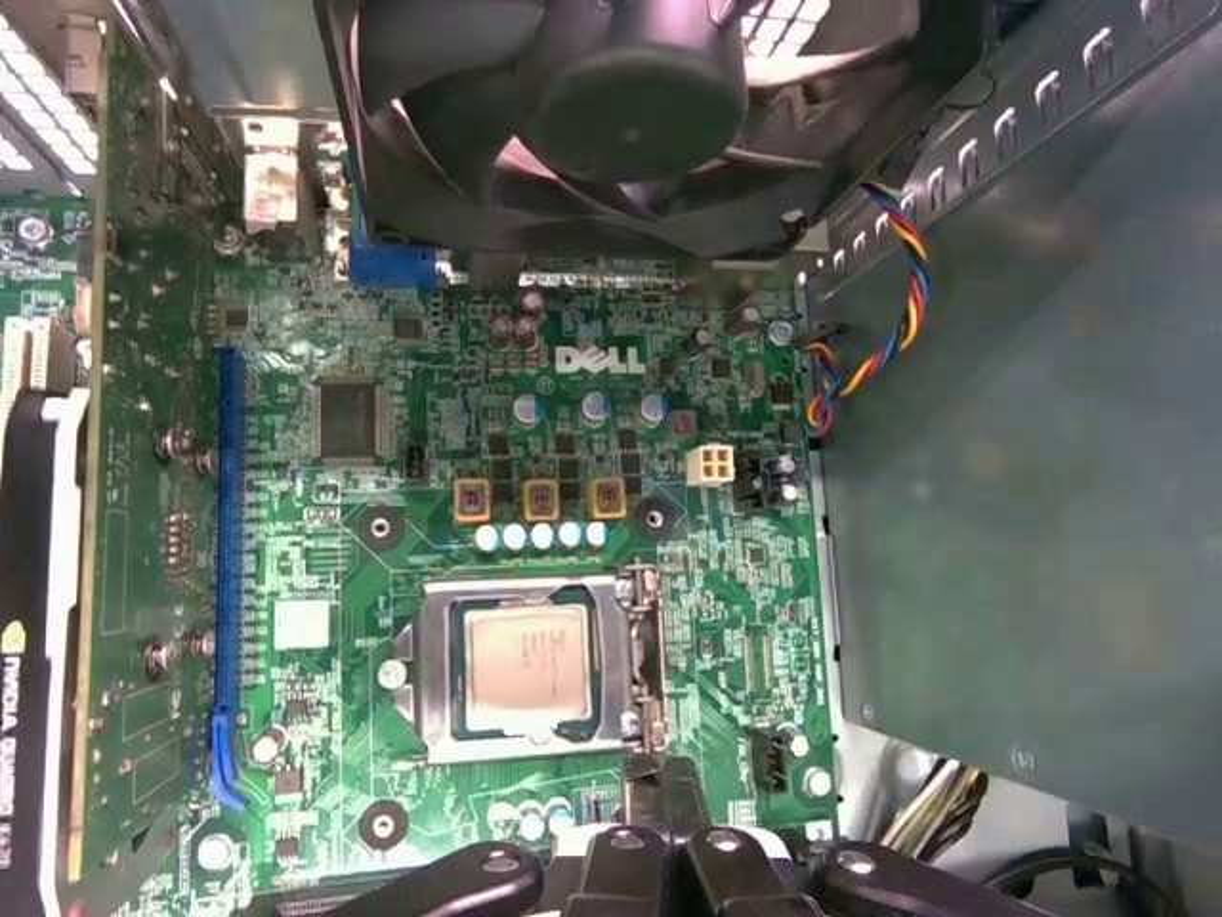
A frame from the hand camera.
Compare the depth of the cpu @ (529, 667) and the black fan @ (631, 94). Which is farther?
cpu

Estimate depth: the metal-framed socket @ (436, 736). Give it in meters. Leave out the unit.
0.194

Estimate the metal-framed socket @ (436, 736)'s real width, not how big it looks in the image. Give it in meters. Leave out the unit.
0.059

